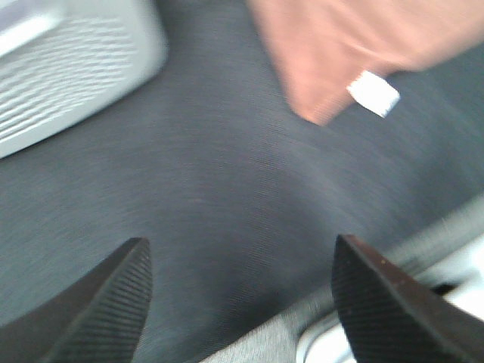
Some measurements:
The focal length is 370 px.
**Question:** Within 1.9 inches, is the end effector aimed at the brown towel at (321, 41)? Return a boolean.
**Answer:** false

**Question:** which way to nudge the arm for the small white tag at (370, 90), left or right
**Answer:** right

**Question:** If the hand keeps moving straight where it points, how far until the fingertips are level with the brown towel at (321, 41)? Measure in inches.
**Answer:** 10.7 inches

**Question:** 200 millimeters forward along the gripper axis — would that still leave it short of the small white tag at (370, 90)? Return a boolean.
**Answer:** true

